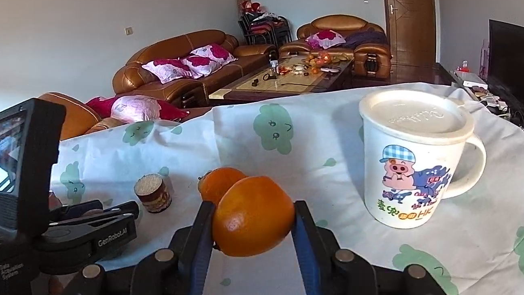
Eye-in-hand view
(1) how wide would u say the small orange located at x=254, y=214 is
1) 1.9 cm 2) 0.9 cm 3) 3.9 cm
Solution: 3
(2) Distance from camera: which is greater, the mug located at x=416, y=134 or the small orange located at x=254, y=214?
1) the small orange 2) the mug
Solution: 2
